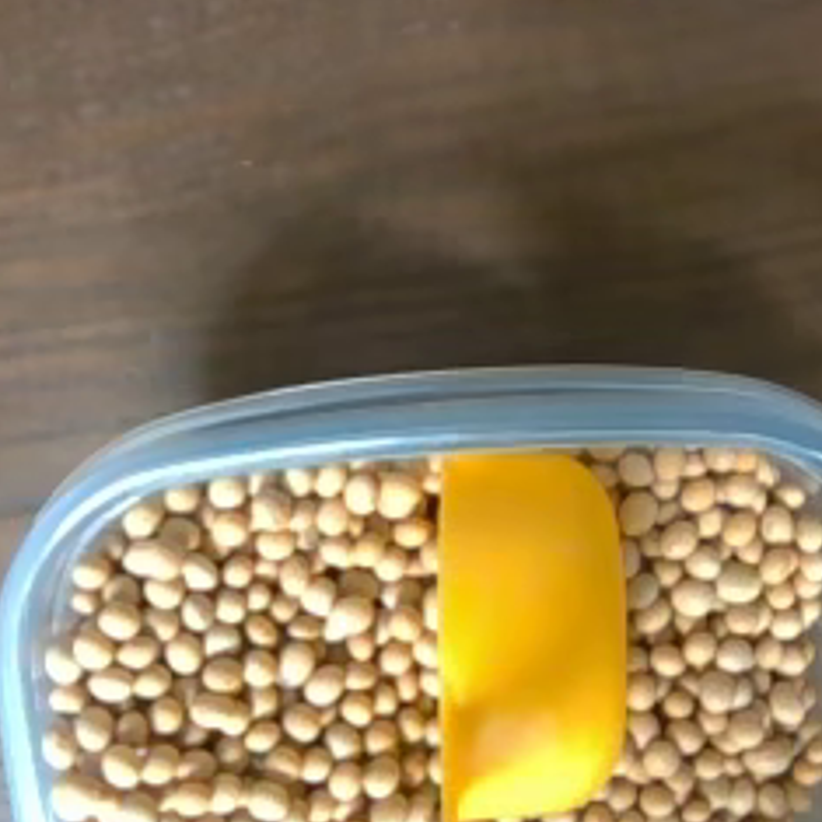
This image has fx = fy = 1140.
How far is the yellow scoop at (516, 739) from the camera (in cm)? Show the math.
True span ≈ 3.1 cm
Edge pixels: (441, 741), (620, 738)
Span in the image = √((620 − 441)² + (741 − 738)²) = 179 px
Depth = focal length × true span ÷ span in the image = 1140 × 3.1 ÷ 179 = 19.7 cm
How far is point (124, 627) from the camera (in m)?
0.195
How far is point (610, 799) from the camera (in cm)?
21.6
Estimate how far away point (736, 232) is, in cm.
24.7
